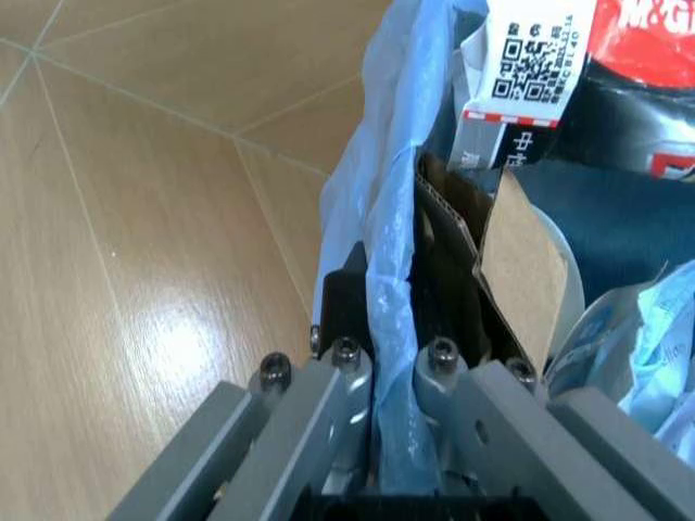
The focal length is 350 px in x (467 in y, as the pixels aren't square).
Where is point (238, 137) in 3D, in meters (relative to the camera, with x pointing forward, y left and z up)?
(0.354, 0.107, 0.095)

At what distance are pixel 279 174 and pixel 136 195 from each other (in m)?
0.131

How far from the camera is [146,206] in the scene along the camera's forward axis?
1.041ft

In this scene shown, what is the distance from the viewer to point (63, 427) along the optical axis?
26.4 centimetres

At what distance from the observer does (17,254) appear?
28.8cm

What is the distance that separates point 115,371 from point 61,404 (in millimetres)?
40

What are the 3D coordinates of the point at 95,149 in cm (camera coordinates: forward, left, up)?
(32.3, 23.1, 7.9)

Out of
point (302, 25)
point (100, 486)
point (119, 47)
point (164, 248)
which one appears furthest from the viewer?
point (302, 25)

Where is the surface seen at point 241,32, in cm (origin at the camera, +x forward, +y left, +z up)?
(38.8, 11.4, 19.2)

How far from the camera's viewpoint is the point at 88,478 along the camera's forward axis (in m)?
0.258

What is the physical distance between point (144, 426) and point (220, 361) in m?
0.066

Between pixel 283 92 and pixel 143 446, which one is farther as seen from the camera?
pixel 283 92

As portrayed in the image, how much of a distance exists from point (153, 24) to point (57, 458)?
1.045 feet

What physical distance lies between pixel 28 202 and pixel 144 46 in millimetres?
157

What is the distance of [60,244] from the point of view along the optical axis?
11.63 inches

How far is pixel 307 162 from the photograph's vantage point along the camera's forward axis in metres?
0.361

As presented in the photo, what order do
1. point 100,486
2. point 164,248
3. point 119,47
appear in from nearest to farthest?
point 100,486 < point 164,248 < point 119,47

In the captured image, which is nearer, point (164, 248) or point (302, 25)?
point (164, 248)

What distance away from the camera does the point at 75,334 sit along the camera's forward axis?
28.0cm

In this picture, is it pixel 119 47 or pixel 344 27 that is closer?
pixel 119 47

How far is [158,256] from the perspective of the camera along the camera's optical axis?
30.7 centimetres

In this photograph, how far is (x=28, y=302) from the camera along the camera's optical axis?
281 millimetres

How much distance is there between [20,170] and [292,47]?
27.2cm
